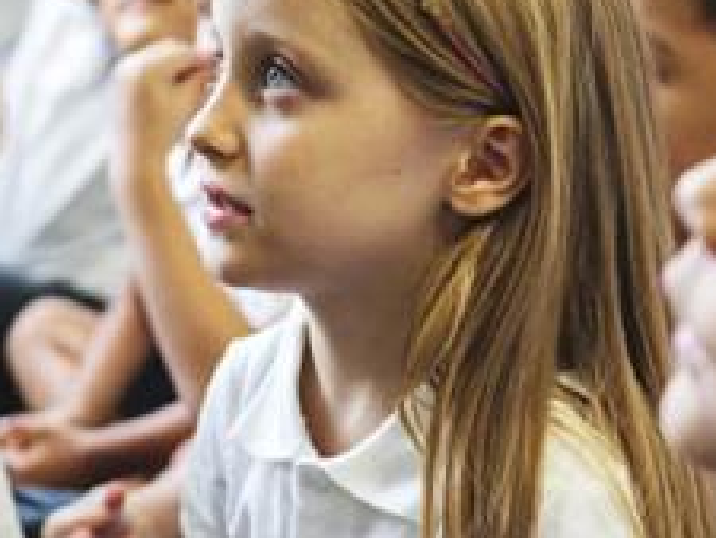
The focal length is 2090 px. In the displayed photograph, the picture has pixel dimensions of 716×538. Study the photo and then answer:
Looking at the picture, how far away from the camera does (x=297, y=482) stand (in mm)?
1031

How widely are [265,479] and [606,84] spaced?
0.84ft

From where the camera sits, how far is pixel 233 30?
3.33 feet

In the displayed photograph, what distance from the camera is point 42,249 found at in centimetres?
215

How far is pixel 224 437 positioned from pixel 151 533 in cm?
37

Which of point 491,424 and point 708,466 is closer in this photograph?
point 708,466

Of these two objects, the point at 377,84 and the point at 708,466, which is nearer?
the point at 708,466

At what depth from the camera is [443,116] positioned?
997mm

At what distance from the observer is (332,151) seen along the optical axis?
3.26 ft

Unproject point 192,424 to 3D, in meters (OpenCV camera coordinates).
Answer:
(-0.13, 0.12, 1.60)

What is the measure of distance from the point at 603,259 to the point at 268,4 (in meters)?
0.20

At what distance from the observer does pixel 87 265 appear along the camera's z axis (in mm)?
2114

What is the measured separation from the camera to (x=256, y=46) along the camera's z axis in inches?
39.7

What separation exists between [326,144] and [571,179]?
0.12 m

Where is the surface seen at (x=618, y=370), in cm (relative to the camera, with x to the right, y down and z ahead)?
(13, 5, 104)

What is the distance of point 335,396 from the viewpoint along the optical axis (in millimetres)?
1064

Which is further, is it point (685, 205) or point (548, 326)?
point (548, 326)

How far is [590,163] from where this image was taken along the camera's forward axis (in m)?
1.02

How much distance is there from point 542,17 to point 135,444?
2.60ft

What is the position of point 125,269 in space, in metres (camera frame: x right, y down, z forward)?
(-0.23, 0.00, 2.05)

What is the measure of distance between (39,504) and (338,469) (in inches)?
25.9
